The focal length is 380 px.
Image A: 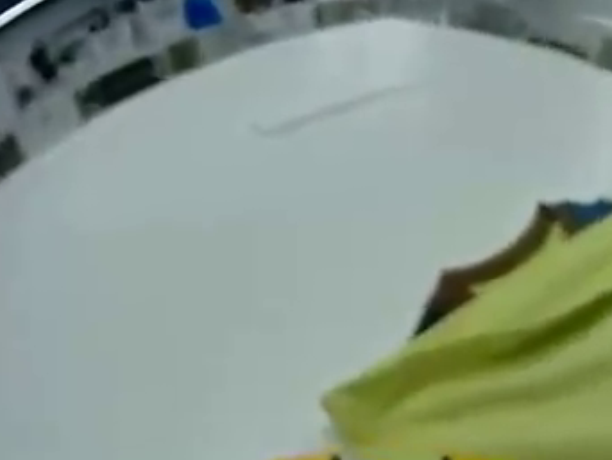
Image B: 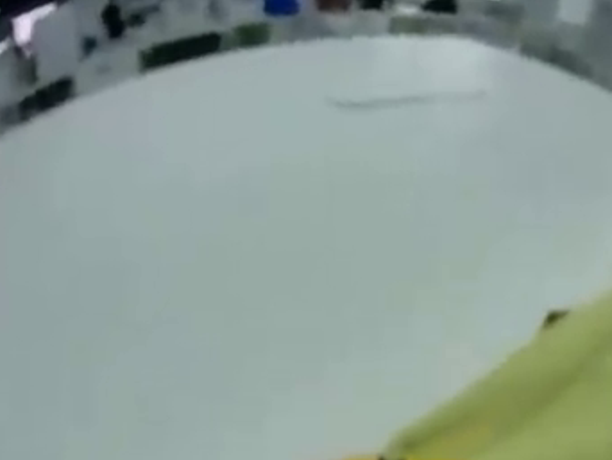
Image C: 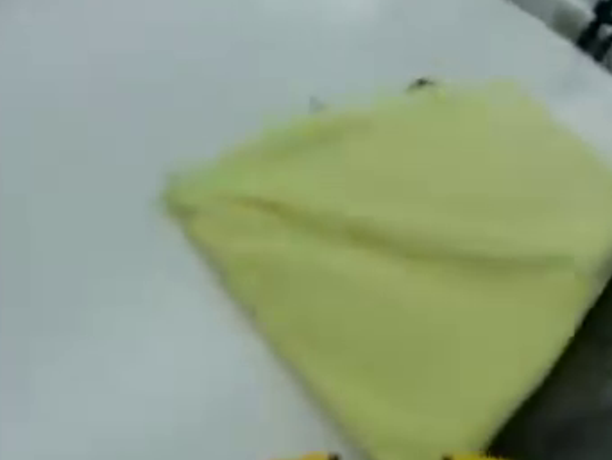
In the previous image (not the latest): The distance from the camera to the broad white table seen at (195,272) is 218 millimeters.
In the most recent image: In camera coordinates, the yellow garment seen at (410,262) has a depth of 190 millimeters.
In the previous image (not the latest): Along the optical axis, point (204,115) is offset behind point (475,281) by 268 millimeters.
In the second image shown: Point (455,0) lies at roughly 2427 millimeters from the camera.
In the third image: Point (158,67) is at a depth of 288 millimeters.
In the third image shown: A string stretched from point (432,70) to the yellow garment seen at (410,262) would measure 248 millimeters.
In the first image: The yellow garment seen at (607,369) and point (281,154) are 361 millimeters apart.
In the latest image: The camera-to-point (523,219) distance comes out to 229 millimeters.
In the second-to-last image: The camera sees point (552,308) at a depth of 169 millimeters.
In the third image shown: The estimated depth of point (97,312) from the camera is 158 millimeters.
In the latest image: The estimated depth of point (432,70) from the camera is 347 millimeters.
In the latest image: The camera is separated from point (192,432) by 132 millimeters.
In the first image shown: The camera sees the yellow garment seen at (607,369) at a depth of 155 millimeters.
